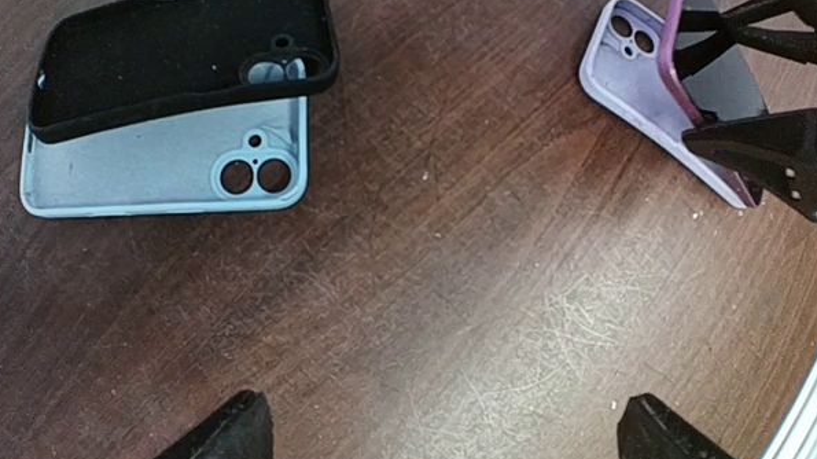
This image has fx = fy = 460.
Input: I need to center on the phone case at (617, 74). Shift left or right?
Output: Right.
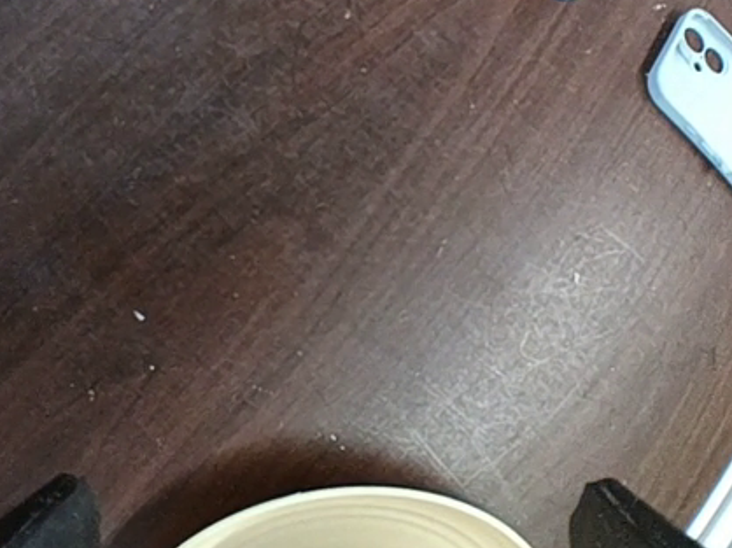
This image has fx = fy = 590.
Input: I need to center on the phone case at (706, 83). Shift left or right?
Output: Right.
